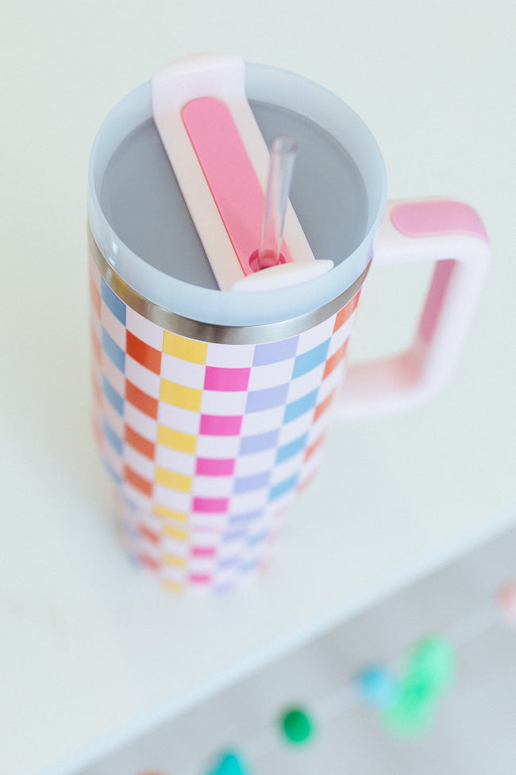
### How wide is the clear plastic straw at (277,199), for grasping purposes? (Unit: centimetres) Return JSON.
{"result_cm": 0.7}

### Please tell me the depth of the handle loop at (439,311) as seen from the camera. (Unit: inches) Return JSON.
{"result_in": 22.0}

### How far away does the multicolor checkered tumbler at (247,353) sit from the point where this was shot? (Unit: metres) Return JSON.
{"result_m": 0.474}

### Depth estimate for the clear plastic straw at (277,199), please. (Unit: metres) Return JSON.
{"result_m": 0.443}

